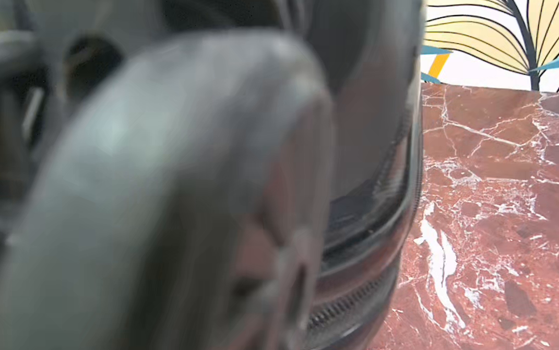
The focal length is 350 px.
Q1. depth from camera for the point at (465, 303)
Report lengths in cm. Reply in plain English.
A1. The distance from the camera to the point at (465, 303) is 25.4 cm.

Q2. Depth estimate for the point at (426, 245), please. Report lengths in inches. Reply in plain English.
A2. The camera is separated from the point at (426, 245) by 11.9 in.

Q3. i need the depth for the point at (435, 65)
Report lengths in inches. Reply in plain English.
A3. The range from the camera to the point at (435, 65) is 25.1 in.

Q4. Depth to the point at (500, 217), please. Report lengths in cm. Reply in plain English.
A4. The camera sees the point at (500, 217) at a depth of 33.0 cm.

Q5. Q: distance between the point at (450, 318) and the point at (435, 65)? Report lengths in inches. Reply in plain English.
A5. The point at (450, 318) and the point at (435, 65) sit about 19.1 in from each other.

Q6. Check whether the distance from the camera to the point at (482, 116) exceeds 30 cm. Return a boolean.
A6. True

